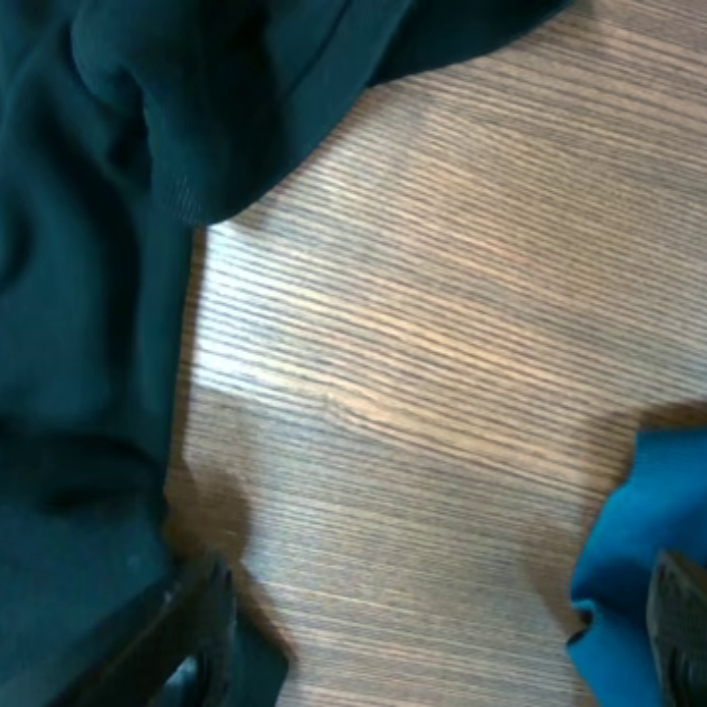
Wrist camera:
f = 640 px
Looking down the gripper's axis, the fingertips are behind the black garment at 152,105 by 0.08 m.
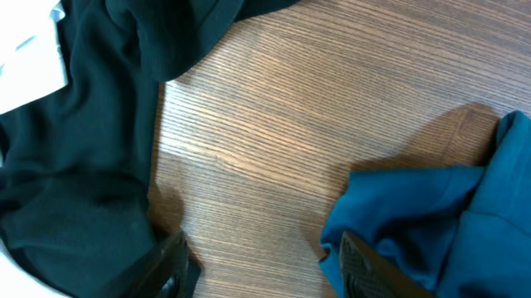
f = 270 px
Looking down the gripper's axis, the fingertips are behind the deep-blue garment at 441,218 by 0.09 m.
